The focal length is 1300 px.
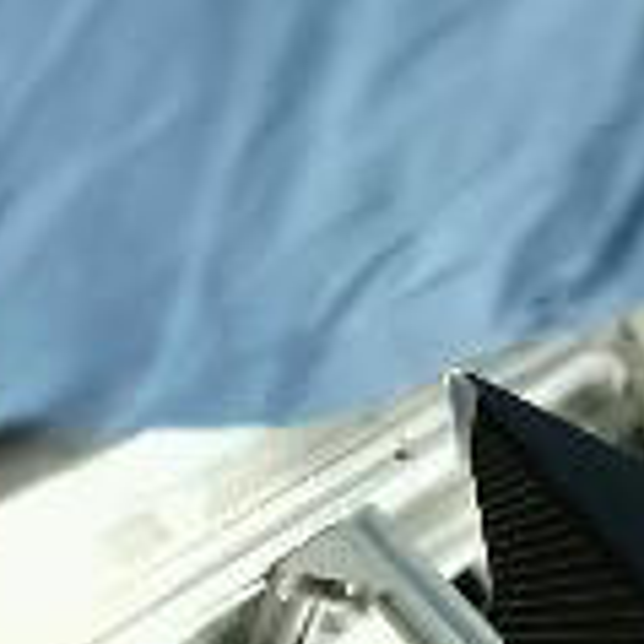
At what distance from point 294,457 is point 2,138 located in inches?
8.74

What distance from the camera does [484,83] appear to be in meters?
0.376

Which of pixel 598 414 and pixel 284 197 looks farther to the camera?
pixel 598 414

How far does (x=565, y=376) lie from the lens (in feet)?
1.876

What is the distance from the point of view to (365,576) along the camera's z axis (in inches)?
18.49

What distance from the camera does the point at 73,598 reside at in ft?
1.353

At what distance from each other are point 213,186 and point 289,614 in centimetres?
21.3

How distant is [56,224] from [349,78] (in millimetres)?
87

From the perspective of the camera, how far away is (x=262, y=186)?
1.101ft

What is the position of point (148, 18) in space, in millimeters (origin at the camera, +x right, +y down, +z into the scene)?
(-36, -63, 265)

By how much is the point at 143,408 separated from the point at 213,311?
0.035 m

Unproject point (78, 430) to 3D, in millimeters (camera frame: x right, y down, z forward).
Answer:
(-66, 30, 354)

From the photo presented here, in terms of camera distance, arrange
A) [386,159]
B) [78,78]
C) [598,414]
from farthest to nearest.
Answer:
[598,414] > [386,159] > [78,78]

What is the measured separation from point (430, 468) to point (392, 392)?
5.8 centimetres

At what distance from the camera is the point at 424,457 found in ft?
1.712

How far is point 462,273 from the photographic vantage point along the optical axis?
450 millimetres

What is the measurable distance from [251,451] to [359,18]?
16.6 cm

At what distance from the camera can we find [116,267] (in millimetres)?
317

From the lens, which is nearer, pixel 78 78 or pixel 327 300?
pixel 78 78

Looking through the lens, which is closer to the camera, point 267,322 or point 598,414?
point 267,322

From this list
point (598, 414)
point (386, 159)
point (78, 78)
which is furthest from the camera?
point (598, 414)

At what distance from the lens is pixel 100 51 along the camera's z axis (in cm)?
26.1

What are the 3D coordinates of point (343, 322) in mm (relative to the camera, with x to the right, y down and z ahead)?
(7, 0, 415)
